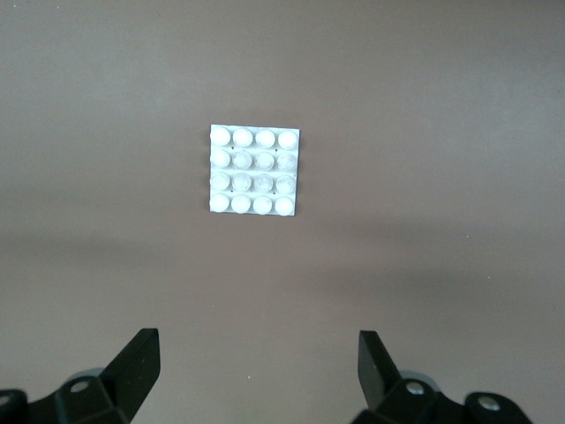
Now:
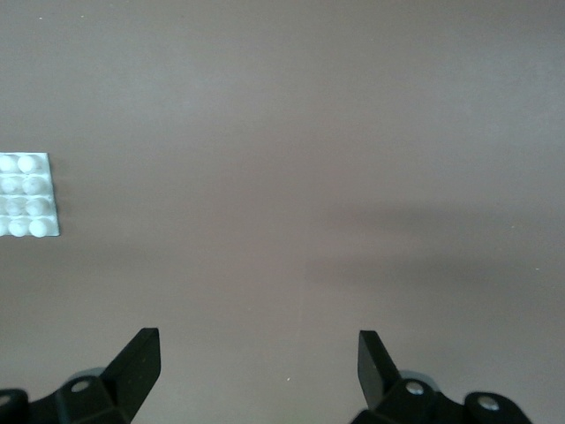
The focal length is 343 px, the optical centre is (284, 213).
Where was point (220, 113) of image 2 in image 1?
[192, 112]
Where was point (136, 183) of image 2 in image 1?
[105, 176]
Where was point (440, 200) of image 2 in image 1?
[400, 208]
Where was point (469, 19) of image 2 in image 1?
[432, 39]
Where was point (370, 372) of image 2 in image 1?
on the gripper
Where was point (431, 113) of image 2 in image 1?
[394, 124]
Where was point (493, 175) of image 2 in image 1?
[451, 186]
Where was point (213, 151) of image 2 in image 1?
[183, 149]
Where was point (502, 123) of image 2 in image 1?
[460, 138]
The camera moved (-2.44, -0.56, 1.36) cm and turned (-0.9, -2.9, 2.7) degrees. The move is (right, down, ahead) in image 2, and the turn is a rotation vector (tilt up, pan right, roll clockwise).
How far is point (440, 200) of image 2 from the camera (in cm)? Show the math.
Match in image 1: (400, 208)
Lens distortion: small
Corrected for the turn = (400, 208) rotated by (0.9, 2.9, -2.7) degrees = (419, 196)
Shift in x = 419 − 440 = -21 px
Pixels from centre = 419 − 284 = 135 px
Depth = (focal length × move right − pixels from centre × move ahead) ÷ shift = (343 × (-2.44) − 135 × 1.36) ÷ (-21) = (-836.92 − 183.6) ÷ (-21) = -1020.52 ÷ (-21) = 48.6 cm
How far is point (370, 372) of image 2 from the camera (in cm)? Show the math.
Match in image 1: it moves with the camera, so can't triangulate
Depth ≈ 13.0 cm
